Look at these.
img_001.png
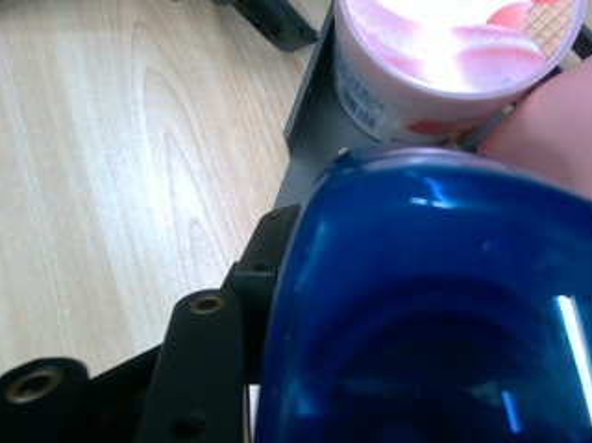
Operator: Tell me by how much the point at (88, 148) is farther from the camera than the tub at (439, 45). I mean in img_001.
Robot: Around 0.079 meters.
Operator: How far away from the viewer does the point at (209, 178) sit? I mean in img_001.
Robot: Around 0.217 meters.
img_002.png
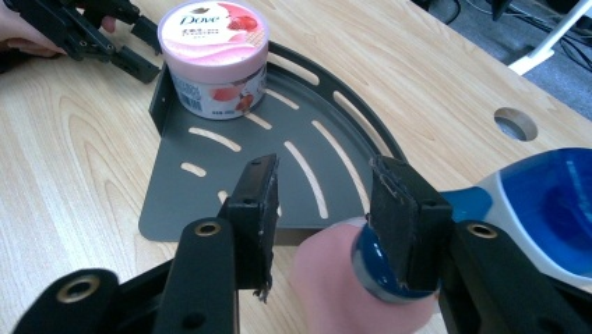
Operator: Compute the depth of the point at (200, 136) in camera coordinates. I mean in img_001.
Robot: Around 0.221 meters.
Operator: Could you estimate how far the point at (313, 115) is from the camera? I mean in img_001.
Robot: Around 0.217 meters.
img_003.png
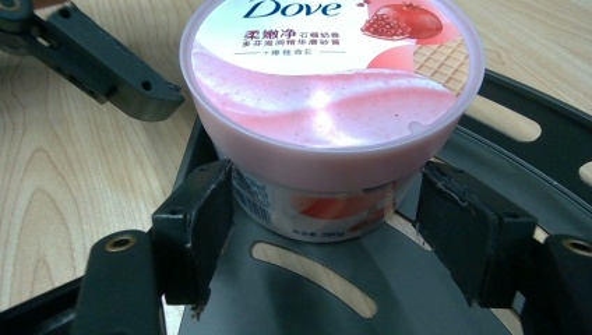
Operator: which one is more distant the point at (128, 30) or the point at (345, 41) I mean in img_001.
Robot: The point at (128, 30).
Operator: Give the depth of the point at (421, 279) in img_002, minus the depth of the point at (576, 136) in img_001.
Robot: -0.050 meters.
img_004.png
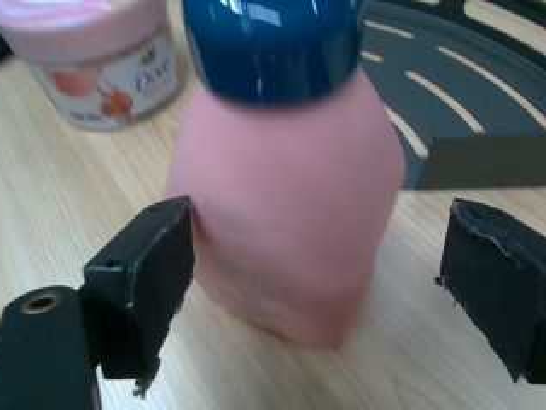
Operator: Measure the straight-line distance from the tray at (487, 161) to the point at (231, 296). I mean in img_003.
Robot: Around 0.139 meters.
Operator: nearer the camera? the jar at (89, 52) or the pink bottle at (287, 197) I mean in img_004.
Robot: The pink bottle.
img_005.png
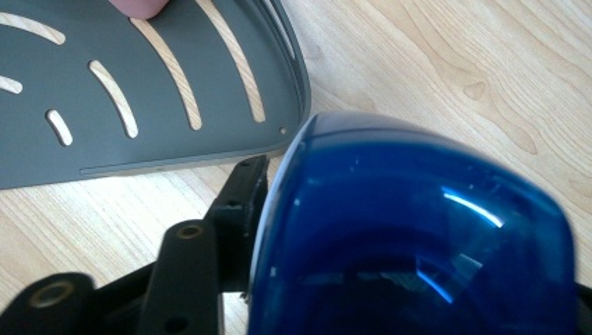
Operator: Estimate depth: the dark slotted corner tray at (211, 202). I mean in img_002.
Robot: Around 0.259 meters.
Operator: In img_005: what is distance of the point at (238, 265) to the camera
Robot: Around 0.079 meters.
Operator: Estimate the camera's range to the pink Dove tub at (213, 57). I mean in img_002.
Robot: Around 0.250 meters.
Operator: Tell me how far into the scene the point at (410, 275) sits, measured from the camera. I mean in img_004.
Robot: Around 0.170 meters.
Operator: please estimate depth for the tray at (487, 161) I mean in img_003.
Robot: Around 0.152 meters.
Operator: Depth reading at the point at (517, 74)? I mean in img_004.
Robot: Around 0.244 meters.
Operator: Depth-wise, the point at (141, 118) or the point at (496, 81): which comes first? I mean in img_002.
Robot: The point at (141, 118).
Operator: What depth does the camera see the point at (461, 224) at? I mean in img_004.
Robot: Around 0.088 meters.
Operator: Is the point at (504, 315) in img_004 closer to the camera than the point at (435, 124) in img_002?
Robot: Yes.
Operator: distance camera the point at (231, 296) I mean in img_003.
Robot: Around 0.124 meters.
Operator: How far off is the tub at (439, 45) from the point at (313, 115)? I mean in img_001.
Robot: Around 0.085 meters.
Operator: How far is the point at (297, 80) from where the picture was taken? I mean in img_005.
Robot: Around 0.189 meters.
